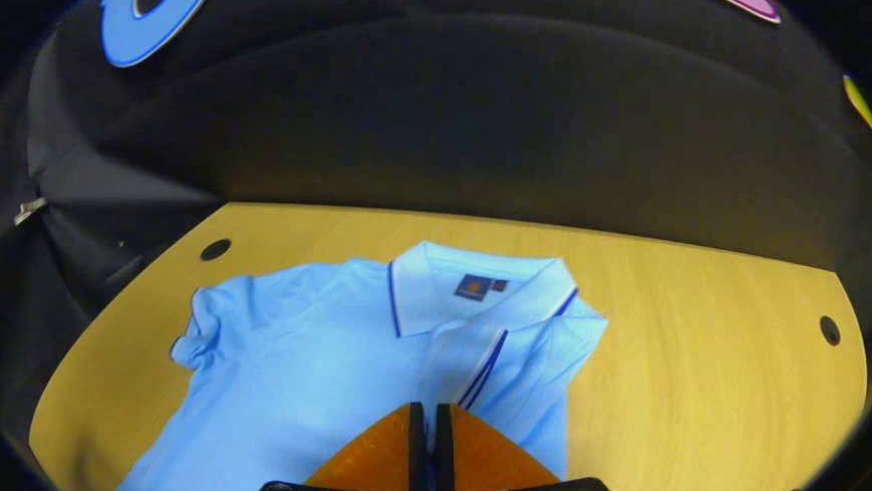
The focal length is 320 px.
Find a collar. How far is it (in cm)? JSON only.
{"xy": [539, 298], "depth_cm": 26.5}
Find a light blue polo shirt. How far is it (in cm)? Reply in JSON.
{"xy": [320, 343], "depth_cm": 24.9}
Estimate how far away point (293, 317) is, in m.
0.274
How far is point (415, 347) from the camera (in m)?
0.244
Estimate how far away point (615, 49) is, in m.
0.157
